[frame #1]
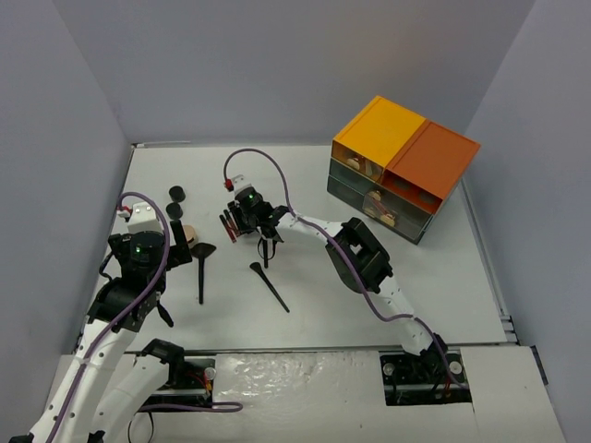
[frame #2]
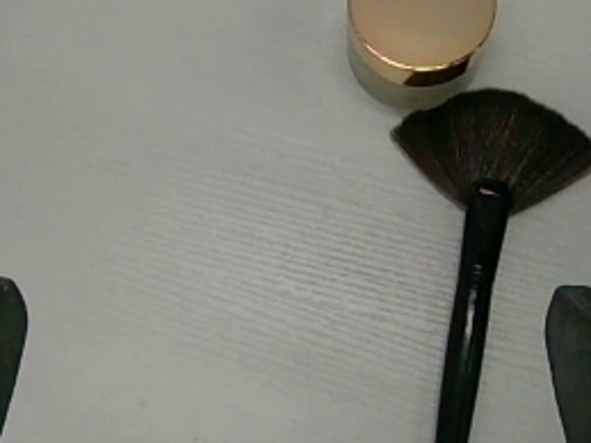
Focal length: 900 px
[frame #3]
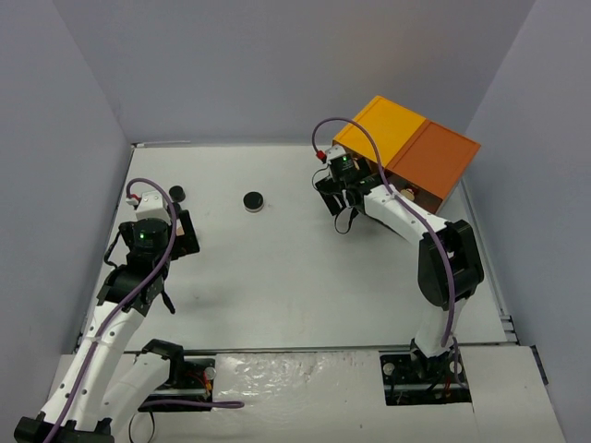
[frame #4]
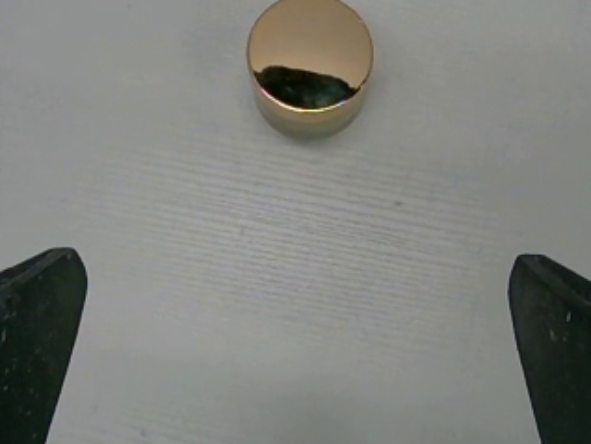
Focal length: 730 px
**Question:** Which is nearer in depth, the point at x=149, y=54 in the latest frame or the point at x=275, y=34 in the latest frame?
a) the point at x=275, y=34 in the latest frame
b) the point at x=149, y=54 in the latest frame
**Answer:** a

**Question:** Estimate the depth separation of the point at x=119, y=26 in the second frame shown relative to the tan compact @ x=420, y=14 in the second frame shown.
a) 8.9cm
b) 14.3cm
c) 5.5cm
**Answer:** c

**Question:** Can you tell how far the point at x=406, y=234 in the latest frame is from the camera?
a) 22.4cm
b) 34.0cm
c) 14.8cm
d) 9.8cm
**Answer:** b

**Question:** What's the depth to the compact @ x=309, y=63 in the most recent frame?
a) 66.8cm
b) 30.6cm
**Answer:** b

